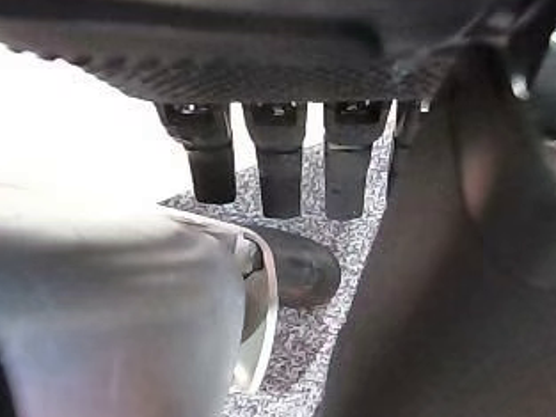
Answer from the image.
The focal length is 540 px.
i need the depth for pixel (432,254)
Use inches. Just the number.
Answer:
2.3
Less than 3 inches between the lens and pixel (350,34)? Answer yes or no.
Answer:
Yes
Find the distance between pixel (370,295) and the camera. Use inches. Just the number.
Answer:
2.9
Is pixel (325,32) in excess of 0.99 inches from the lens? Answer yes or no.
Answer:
Yes
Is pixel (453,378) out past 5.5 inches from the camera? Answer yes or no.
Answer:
No
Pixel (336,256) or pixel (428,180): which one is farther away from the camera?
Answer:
pixel (336,256)
